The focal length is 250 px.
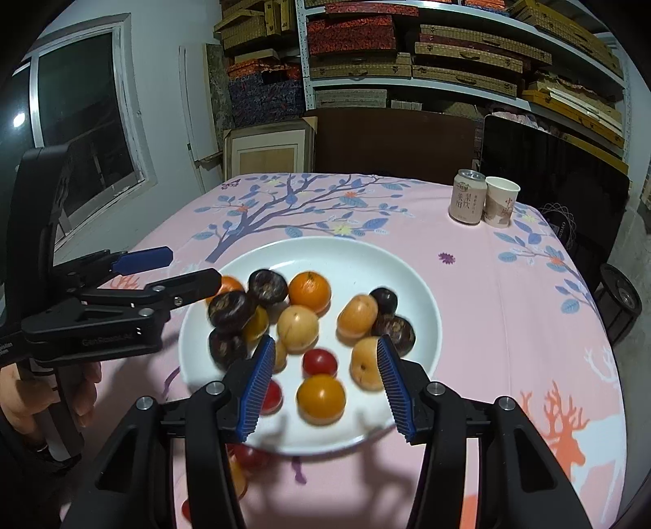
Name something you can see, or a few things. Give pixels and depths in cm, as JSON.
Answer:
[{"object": "red cherry tomato", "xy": [320, 361], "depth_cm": 19.4}]

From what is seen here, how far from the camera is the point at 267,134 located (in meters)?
1.26

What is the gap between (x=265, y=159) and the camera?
1.33 metres

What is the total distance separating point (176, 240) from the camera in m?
0.42

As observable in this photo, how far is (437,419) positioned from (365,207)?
0.44 metres

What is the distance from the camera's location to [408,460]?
15.2 centimetres

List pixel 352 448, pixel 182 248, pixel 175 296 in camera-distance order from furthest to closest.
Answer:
pixel 182 248, pixel 352 448, pixel 175 296

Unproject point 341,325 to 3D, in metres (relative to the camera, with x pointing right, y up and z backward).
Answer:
(0.013, -0.044, -0.227)

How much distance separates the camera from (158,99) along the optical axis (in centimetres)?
88.3

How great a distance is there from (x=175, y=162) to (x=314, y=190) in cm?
118.1

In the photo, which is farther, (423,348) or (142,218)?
(142,218)

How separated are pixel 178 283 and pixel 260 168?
1440mm

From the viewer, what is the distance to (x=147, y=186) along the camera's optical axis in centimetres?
107.9

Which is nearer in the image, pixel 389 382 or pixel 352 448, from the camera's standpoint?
pixel 389 382

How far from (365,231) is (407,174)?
957 millimetres

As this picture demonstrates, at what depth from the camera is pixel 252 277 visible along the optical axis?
240 mm

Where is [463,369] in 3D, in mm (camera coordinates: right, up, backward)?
(133, -90, -207)

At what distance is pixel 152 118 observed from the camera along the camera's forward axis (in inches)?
36.07
